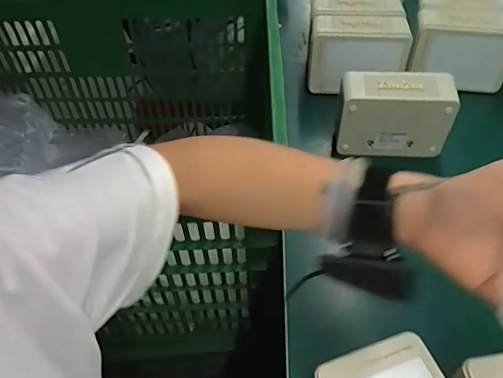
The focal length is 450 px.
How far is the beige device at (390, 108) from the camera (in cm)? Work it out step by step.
Endpoints: (339, 113), (457, 113)
Physical span ~ 15.6 cm
Span in the image = 457 - 339 = 118 px
Distance from the camera = focal length * physical span / span in the image = 450 * 15.6 / 118 = 59.5 cm
